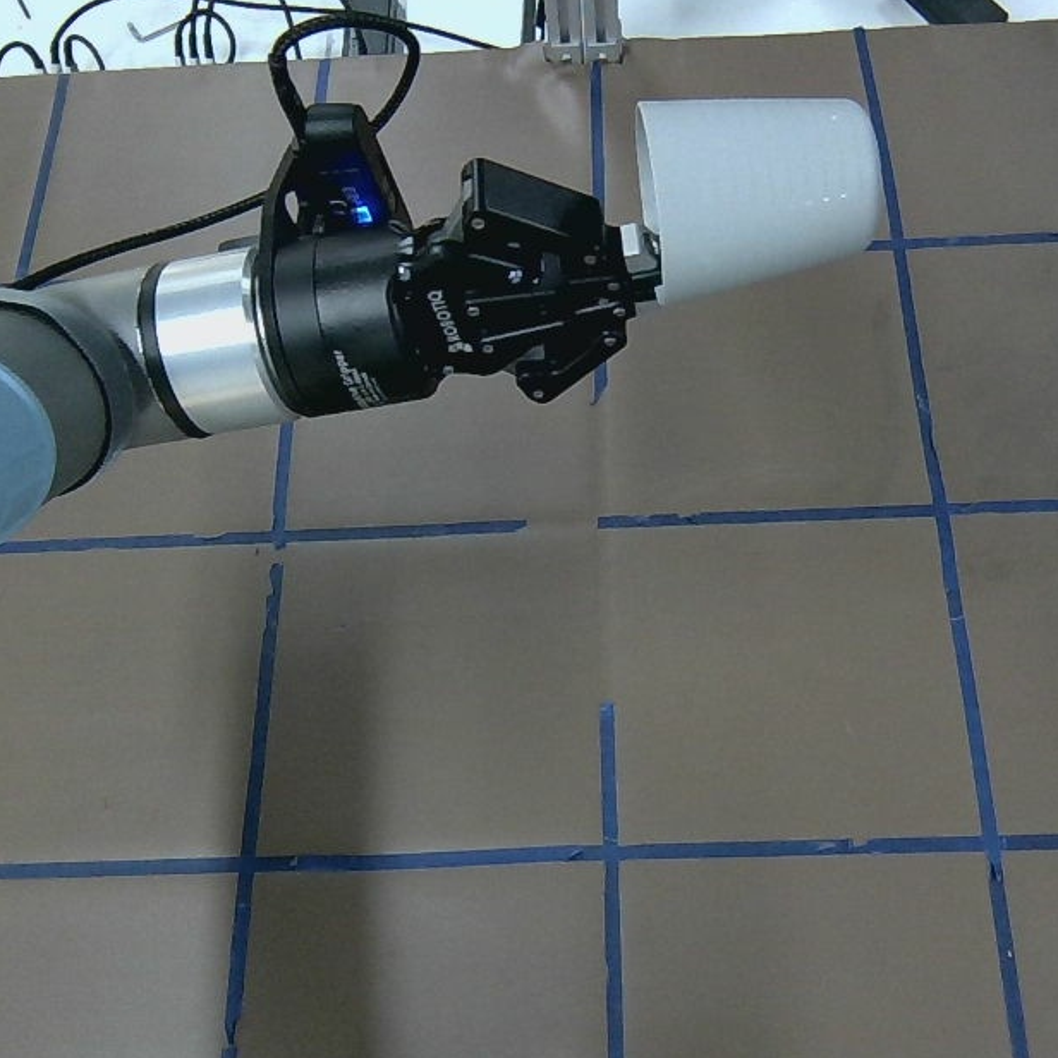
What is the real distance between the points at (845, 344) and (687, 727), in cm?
33.4
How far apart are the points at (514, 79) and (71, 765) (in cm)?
67.7
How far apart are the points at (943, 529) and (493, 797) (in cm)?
37.2
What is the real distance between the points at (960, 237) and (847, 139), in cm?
59.0
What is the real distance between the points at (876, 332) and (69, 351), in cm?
65.6
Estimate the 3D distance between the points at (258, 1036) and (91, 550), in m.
0.37
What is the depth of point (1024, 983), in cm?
74.0
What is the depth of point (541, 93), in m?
1.05
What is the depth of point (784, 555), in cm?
86.5
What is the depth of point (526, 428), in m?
0.92
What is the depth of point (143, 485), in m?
0.91
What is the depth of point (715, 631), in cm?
84.2
